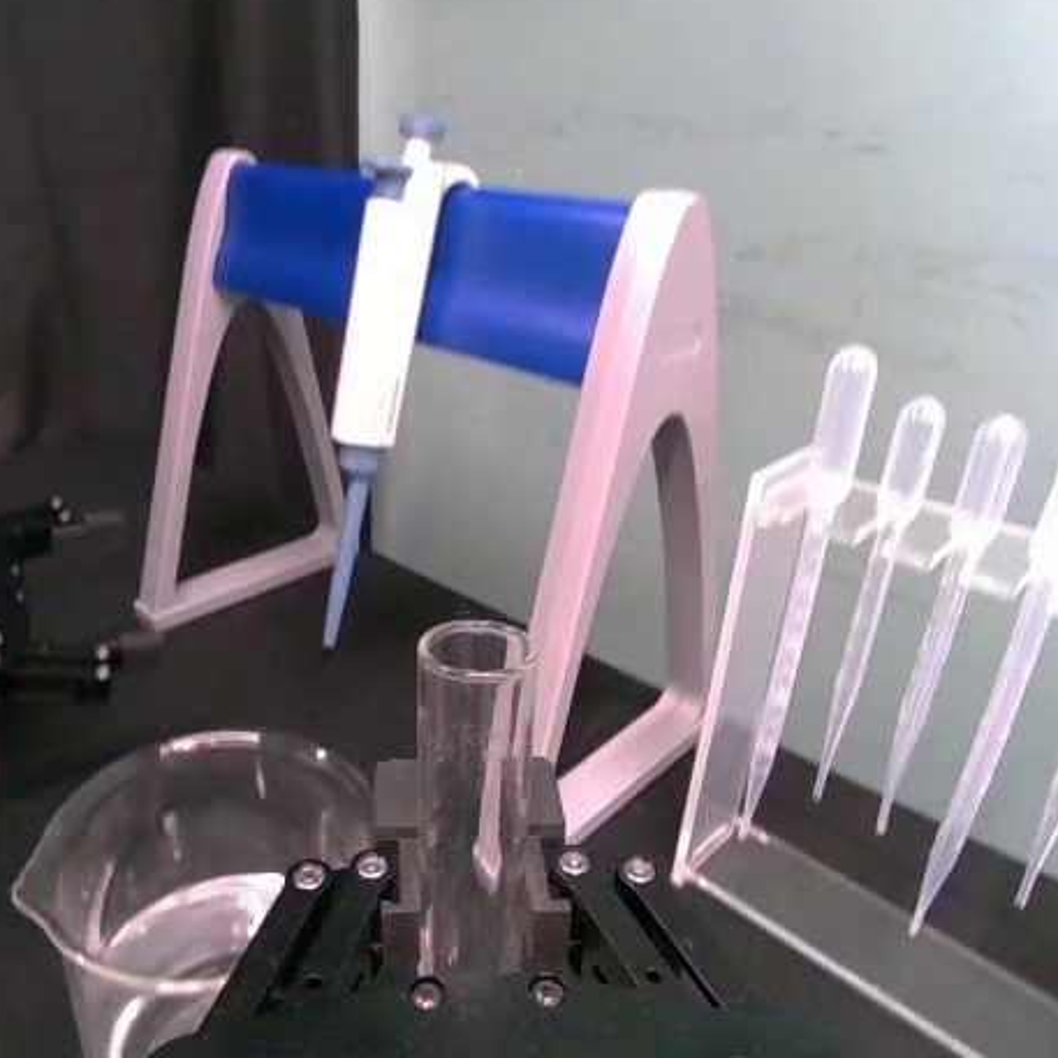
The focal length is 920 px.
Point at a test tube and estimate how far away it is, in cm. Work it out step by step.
Location: (471, 779)
Opposite edges: (422, 796), (527, 798)
Apparent span = sqrt((527 - 422)^2 + (798 - 796)^2) = 105 px
Actual span: about 1.6 cm
Distance = focal length * actual span / apparent span = 920 * 1.6 / 105 = 14.0 cm
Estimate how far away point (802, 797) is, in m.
0.425
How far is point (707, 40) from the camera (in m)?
0.670
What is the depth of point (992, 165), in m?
0.575
